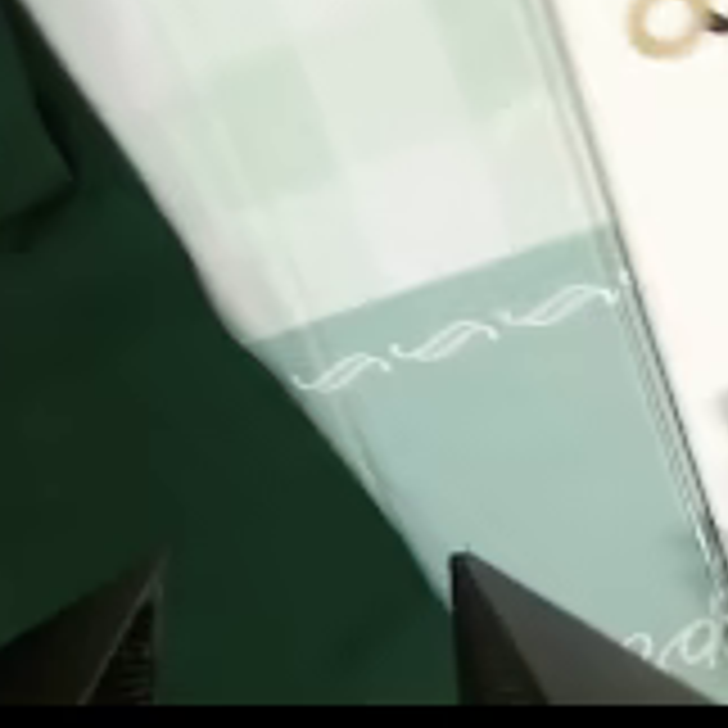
From where the camera stands, is the spot at 6,549 or the spot at 282,124 closer? the spot at 282,124
what depth is the spot at 56,269 at 36.2 cm
What is the depth value of the spot at 680,101? 29.8 cm
i need the depth for the spot at 648,499 35.0 cm
How far away from the viewer does the spot at 639,549 sit? 35.7 cm
How far off is the spot at 422,345 from whoever took this picture? 34.4 cm
